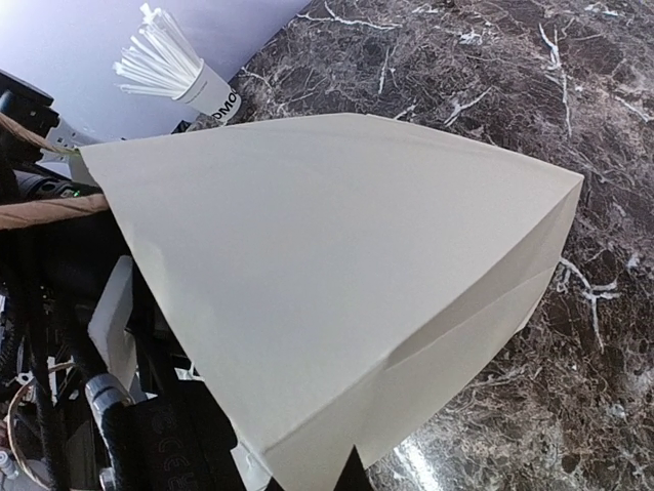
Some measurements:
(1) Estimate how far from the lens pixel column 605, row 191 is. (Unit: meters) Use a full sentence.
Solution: Measured from the camera, pixel column 605, row 191 is 0.241 meters away.
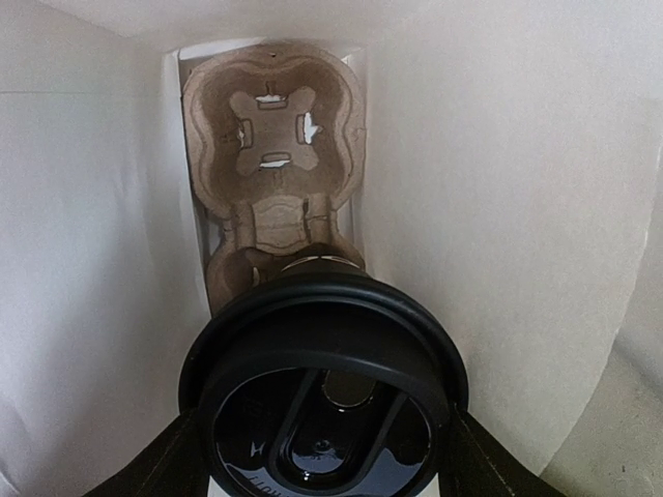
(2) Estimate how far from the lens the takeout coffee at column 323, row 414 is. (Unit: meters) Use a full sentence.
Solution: Measured from the camera, the takeout coffee at column 323, row 414 is 0.087 meters away.
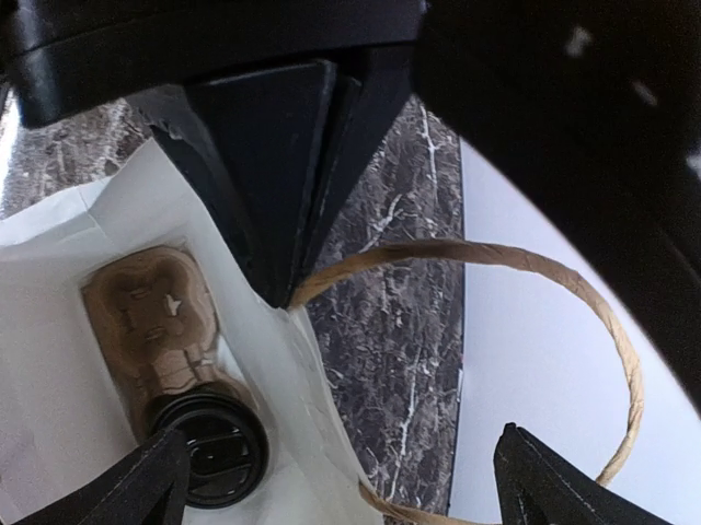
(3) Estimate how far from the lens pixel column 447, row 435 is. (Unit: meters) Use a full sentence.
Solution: Measured from the camera, pixel column 447, row 435 is 0.619 meters away.
